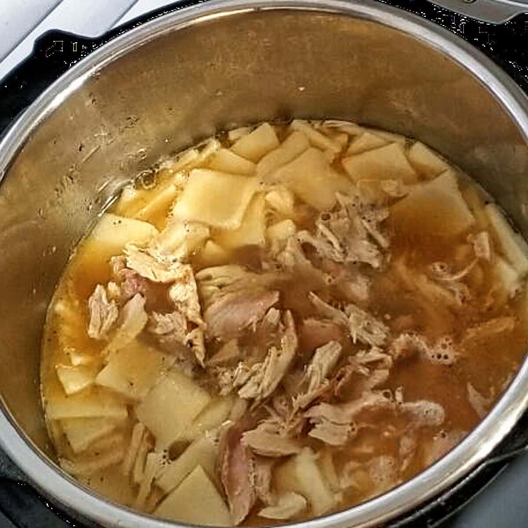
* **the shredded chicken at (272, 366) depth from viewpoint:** 68 cm.
